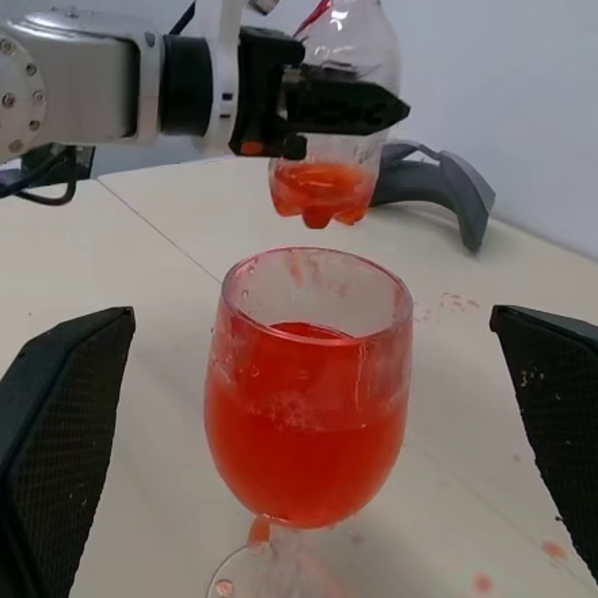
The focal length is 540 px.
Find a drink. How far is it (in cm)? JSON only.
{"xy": [307, 442], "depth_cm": 15.3}
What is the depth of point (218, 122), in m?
0.247
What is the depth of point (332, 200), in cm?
30.0
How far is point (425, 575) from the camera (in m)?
0.262
